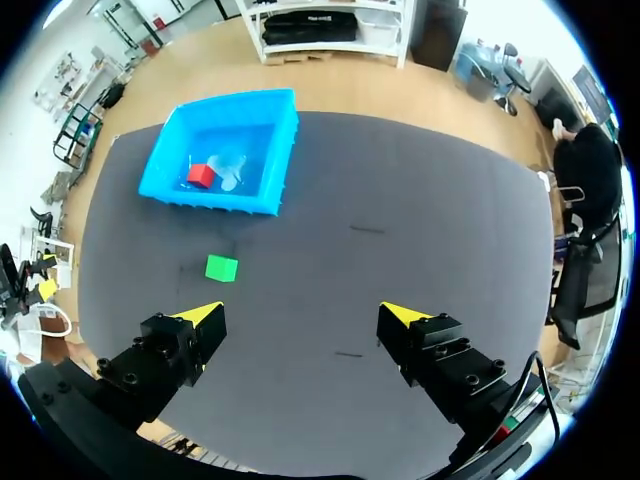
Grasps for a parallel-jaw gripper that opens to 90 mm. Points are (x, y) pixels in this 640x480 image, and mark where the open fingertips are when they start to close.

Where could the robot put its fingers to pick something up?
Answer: [[217, 284], [231, 250]]

